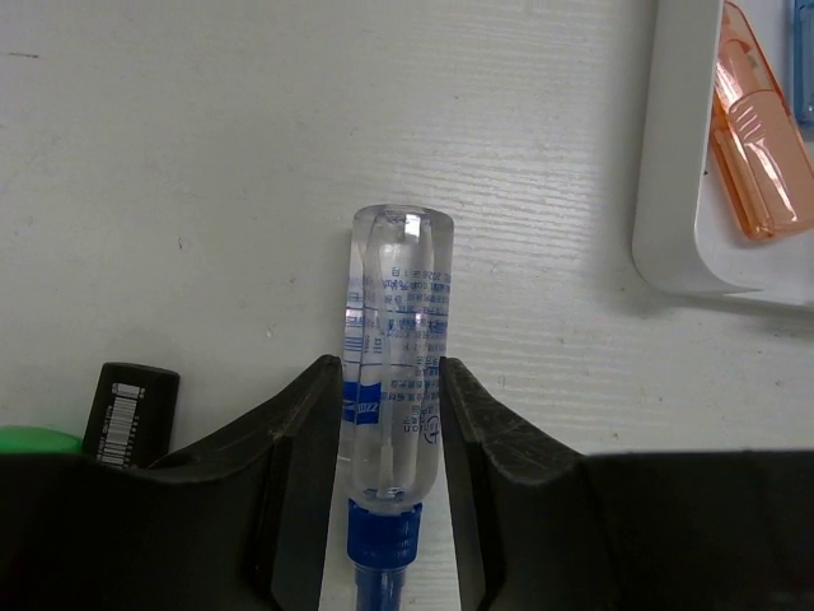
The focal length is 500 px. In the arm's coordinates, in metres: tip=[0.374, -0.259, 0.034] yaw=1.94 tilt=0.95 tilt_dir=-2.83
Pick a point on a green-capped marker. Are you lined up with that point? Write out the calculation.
Green-capped marker: pixel (18, 439)
Spot straight below the gripper: (390, 367)
Gap right in the picture ≈ -0.114 m
Gap up in the picture ≈ -0.021 m
Picture right, in the arm's axes = (cos(yaw), sin(yaw)) = (cos(1.94), sin(1.94)) = (-0.361, 0.933)
Picture up, in the arm's axes = (-sin(yaw), cos(yaw)) = (-0.933, -0.361)
Move = gap right · picture right + gap up · picture up = -0.114 · (-0.361, 0.933) + (-0.021) · (-0.933, -0.361) = (0.061, -0.099) m
Target = tip + move = (0.374, -0.259) + (0.061, -0.099) = (0.435, -0.358) m
Distance to move = √(0.061² + (-0.099)²) = 0.116 m
Lined up (within 0.02 m)? 0.116 ≥ 0.02, so no
